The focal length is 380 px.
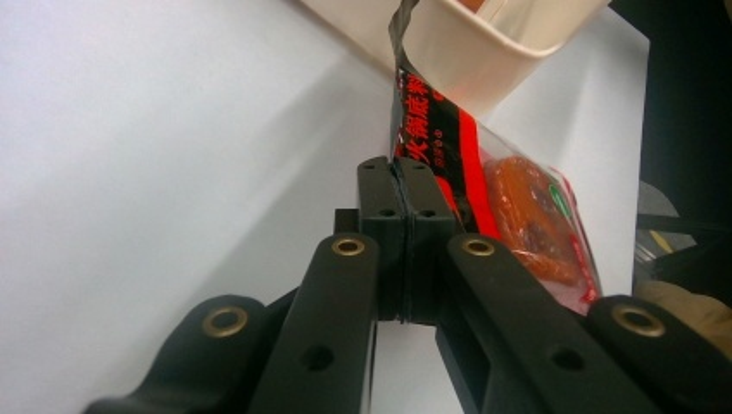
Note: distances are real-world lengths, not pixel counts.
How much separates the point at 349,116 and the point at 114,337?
0.404 ft

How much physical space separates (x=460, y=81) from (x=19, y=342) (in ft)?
0.584

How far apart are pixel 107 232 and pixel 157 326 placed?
0.034m

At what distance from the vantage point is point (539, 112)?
239mm

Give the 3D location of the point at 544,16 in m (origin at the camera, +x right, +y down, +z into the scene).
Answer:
(0.112, -0.120, 0.233)

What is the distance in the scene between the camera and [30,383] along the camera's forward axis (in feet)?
0.300

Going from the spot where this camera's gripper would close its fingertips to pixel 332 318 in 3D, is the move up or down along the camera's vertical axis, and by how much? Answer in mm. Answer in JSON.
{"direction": "down", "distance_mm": 22}

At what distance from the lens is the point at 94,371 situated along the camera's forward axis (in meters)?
0.097

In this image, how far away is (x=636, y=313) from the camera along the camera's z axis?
6.1 centimetres

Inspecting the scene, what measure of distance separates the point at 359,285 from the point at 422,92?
10.2 centimetres

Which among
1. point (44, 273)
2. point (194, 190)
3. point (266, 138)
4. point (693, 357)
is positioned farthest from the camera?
point (266, 138)

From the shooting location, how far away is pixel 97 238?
11.2 cm

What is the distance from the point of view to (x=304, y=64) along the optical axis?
0.180 metres

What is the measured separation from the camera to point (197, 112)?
5.72 inches

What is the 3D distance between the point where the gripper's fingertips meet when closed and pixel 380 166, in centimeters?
1.7

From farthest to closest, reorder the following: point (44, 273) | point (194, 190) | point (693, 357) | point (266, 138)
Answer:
1. point (266, 138)
2. point (194, 190)
3. point (44, 273)
4. point (693, 357)

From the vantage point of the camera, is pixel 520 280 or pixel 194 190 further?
pixel 194 190

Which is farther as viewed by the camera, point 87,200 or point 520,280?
point 87,200

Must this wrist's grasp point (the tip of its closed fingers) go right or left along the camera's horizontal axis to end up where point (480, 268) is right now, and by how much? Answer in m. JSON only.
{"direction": "right", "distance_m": 0.017}

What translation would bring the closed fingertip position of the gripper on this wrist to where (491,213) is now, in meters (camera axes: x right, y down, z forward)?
(0.034, 0.006, 0.008)

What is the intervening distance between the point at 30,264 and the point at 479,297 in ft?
0.389

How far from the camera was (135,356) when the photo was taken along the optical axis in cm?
10.2

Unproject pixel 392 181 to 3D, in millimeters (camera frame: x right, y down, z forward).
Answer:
(8, -7, 109)

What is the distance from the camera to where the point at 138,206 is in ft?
0.396

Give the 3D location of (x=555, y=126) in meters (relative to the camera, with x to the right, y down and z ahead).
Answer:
(0.121, -0.052, 0.238)

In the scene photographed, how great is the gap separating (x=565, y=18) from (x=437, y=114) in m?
0.138

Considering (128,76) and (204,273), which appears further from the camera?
(128,76)
